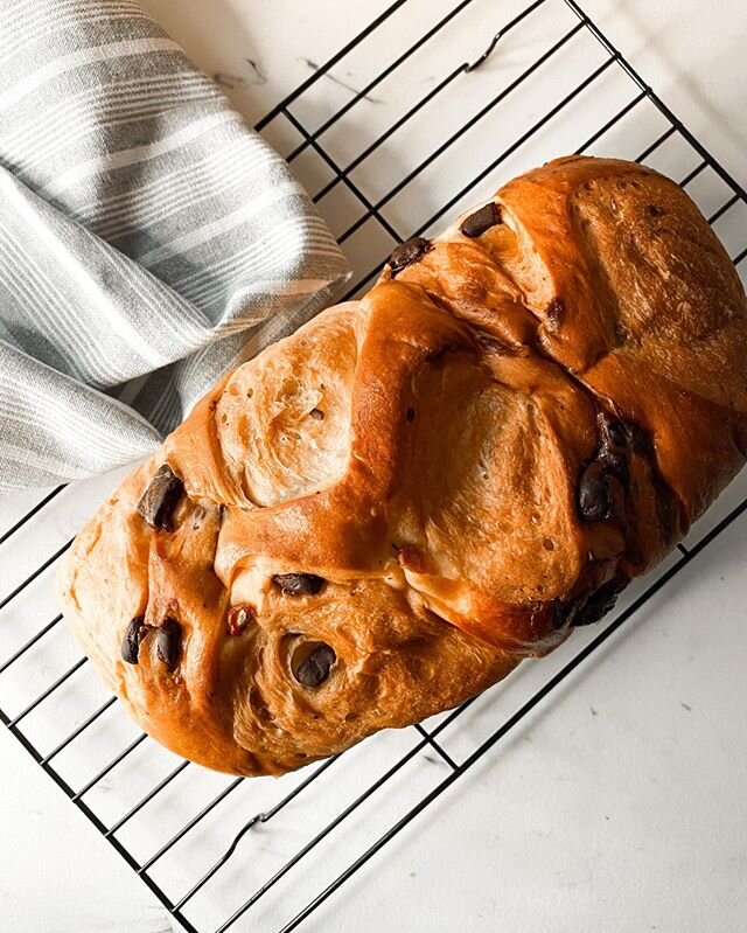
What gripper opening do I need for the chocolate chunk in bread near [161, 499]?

12 mm

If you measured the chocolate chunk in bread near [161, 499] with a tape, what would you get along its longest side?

21 mm

